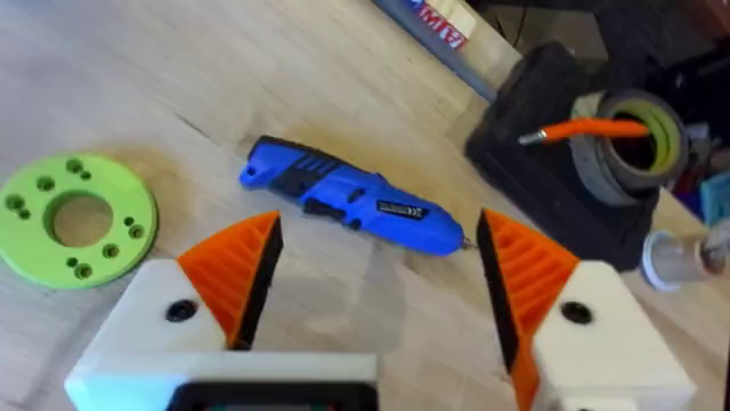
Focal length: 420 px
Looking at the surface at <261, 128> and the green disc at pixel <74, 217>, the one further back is the surface at <261, 128>.
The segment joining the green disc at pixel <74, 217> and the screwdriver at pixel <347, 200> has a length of 19.1 cm.
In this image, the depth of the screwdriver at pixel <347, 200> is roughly 33.6 cm.
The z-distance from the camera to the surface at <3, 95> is 28.0 cm.
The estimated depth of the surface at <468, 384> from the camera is 39.8 cm.
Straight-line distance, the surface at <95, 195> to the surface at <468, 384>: 35.3 cm.
